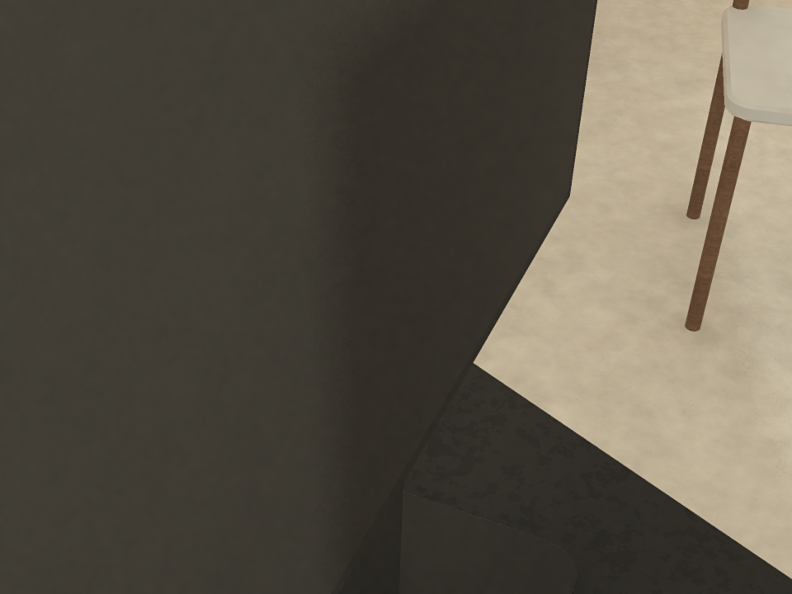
Which of the spot at (454, 565) and the spot at (694, 280) is the camera farther from? The spot at (694, 280)
How much greater is the camera distance to the spot at (604, 147) than to the spot at (459, 539) (metres)? 1.84 m
What is the direct line distance between the spot at (592, 272) and the spot at (459, 539) (metres)? 1.50 m
Which one's nearer, the spot at (566, 321) or the spot at (582, 142)? The spot at (566, 321)
the depth at the spot at (592, 272) (metres)? 2.13 m
how far is it the spot at (694, 280) to the spot at (582, 142)
Give it in metres. 0.55 m
